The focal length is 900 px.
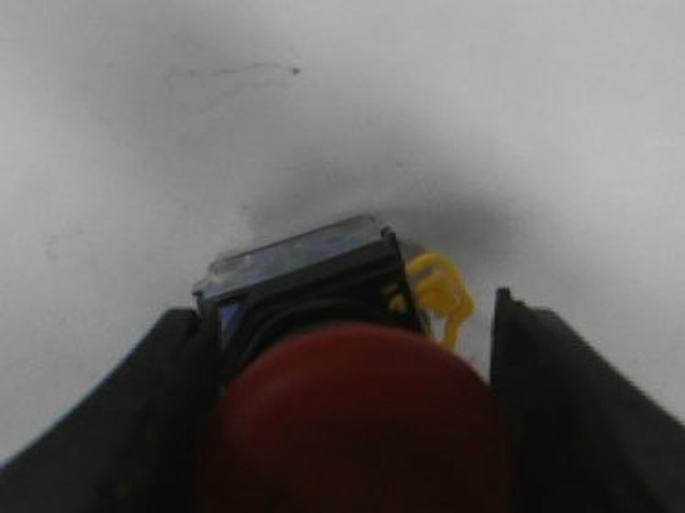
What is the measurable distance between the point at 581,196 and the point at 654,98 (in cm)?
2.4

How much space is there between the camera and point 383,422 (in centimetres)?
10.4

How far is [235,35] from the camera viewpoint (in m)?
0.16

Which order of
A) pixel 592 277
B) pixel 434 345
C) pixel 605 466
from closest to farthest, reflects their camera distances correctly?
pixel 605 466
pixel 434 345
pixel 592 277

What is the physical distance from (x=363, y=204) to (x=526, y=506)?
0.250 ft

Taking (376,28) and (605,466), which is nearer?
(605,466)

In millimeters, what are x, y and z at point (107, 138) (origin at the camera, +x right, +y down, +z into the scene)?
(-44, -22, 166)

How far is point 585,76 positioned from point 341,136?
49mm

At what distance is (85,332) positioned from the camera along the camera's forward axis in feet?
0.57

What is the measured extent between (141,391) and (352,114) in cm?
8.5

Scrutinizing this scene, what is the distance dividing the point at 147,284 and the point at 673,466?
11.4 cm

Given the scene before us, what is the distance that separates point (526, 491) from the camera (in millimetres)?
111

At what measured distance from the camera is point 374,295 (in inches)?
5.65

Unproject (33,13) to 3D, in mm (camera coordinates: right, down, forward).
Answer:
(-56, -44, 160)

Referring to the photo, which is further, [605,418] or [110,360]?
[110,360]

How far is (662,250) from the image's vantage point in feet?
0.60

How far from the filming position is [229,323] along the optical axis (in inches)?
5.46

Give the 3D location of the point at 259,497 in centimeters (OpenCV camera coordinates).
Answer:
(-0.9, 2.7, 10.4)

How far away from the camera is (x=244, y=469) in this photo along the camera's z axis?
10.4 cm

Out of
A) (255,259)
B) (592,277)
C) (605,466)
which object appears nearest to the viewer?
(605,466)

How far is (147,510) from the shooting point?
87mm

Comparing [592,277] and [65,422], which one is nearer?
[65,422]

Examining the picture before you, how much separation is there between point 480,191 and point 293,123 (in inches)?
1.54
